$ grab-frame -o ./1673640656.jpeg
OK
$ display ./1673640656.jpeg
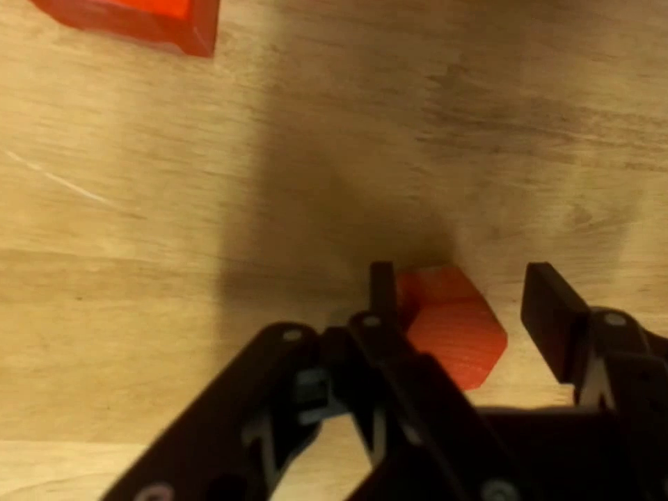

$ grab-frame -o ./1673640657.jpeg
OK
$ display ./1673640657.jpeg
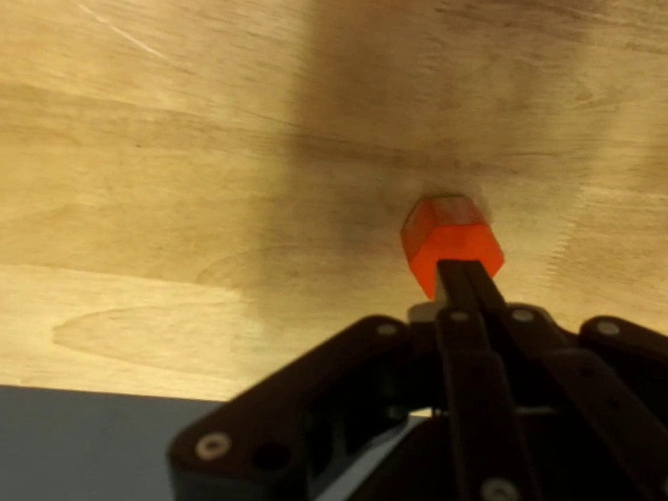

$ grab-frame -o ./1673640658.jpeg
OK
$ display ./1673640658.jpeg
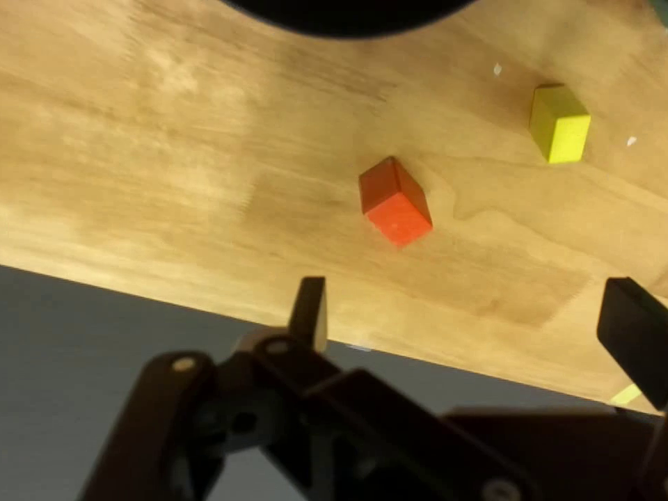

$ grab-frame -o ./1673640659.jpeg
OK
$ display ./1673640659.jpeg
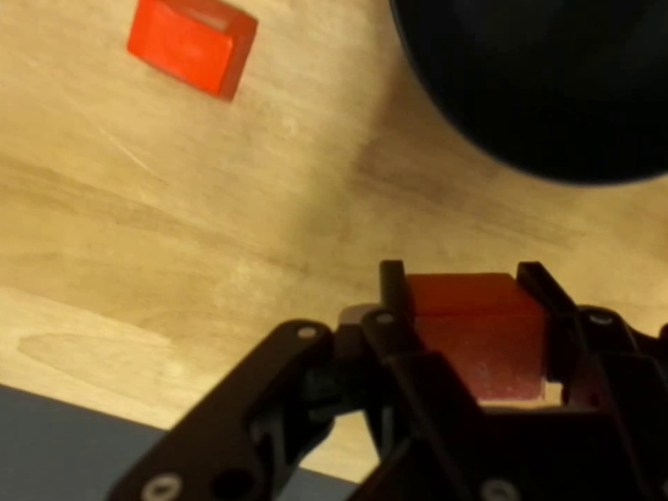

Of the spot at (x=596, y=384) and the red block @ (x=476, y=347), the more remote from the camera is the red block @ (x=476, y=347).
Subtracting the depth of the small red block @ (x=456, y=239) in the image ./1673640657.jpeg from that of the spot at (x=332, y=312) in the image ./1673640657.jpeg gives 2.3 inches.
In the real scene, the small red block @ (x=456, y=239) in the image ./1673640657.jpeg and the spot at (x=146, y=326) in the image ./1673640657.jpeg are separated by 5.9 inches, point to point.
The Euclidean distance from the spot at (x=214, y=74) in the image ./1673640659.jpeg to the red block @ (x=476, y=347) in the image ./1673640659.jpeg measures 6.1 inches.
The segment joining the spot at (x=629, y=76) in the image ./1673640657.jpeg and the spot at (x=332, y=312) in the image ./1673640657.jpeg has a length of 6.4 inches.
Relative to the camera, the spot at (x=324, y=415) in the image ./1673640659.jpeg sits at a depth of 4.6 inches.
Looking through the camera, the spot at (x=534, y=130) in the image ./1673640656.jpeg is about 6.5 inches away.
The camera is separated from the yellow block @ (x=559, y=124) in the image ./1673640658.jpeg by 10.1 inches.
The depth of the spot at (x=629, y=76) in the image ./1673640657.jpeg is 7.6 inches.
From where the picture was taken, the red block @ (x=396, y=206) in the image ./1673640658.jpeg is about 11.4 inches away.
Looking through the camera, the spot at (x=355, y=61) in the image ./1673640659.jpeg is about 9.6 inches away.
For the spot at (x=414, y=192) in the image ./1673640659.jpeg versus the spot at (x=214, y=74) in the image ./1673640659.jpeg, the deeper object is the spot at (x=414, y=192) in the image ./1673640659.jpeg.
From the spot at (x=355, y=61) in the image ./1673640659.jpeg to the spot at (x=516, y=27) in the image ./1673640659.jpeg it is 3.0 inches.
